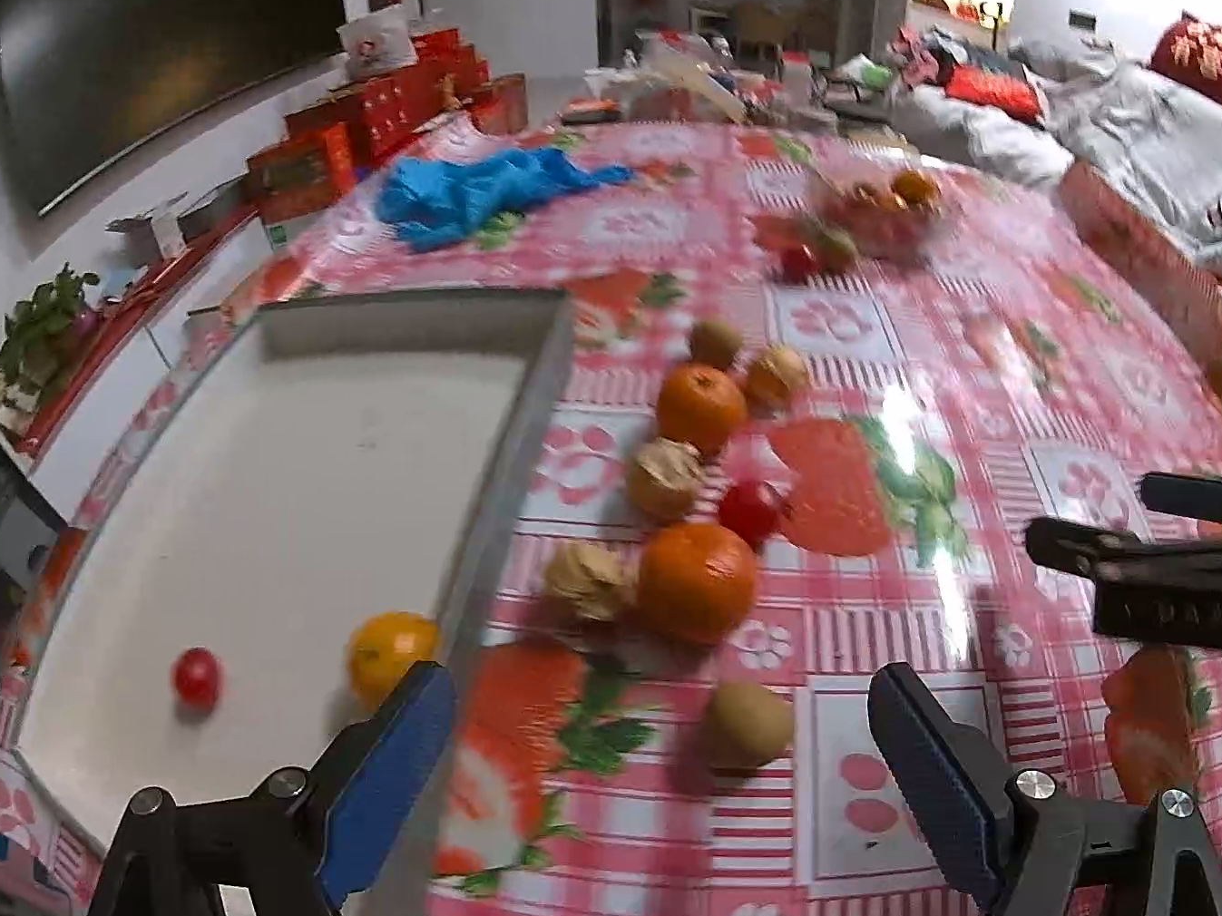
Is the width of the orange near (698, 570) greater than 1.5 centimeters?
yes

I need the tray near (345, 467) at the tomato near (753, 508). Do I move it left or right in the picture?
right

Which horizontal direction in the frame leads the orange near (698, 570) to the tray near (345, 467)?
left

